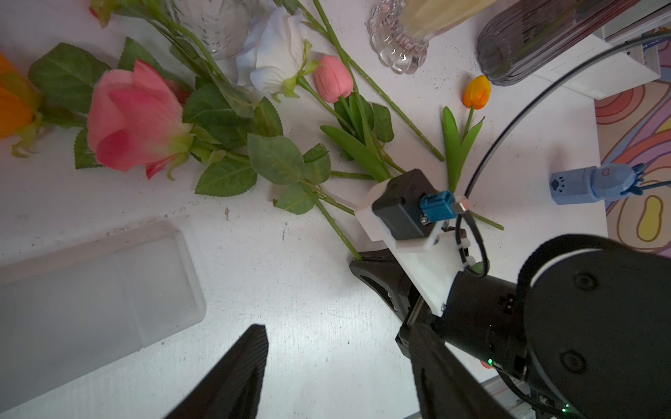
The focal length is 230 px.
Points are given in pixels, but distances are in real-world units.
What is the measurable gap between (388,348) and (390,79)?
0.32 metres

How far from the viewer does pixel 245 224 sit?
0.22m

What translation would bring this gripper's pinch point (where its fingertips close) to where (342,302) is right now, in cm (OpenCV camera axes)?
(0.7, 5.0, 16.4)

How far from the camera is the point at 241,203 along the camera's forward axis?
22.4 cm

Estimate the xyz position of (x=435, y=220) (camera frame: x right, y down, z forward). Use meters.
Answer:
(0.061, 0.008, 0.144)

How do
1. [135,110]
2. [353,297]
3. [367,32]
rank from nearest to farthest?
1. [135,110]
2. [353,297]
3. [367,32]

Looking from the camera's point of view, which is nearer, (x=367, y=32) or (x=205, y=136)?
(x=205, y=136)

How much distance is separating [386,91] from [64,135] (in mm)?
311

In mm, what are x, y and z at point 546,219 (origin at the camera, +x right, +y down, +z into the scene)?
(383, 24, 427)

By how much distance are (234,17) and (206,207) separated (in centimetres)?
14.8

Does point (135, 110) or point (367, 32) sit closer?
point (135, 110)

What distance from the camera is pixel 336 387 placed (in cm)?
24.9

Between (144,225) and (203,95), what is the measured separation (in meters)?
0.11

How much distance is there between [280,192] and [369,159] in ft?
0.34

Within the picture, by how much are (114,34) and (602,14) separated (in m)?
0.51

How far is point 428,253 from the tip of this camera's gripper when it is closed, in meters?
0.09

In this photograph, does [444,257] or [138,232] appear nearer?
[444,257]

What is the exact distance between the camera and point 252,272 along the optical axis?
0.22 m

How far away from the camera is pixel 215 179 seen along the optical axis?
0.21 metres

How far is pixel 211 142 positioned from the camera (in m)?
0.20

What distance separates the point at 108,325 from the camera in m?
0.16

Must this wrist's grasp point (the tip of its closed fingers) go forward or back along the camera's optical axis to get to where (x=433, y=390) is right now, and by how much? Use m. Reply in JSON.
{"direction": "back", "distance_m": 0.020}

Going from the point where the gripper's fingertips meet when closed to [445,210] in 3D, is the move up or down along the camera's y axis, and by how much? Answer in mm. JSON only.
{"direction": "up", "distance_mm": 48}

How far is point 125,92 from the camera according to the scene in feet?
0.49

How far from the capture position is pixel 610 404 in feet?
0.27

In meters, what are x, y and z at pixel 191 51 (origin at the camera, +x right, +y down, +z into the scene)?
(-0.123, -0.122, 0.198)

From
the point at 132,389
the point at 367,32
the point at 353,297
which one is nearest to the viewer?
the point at 132,389
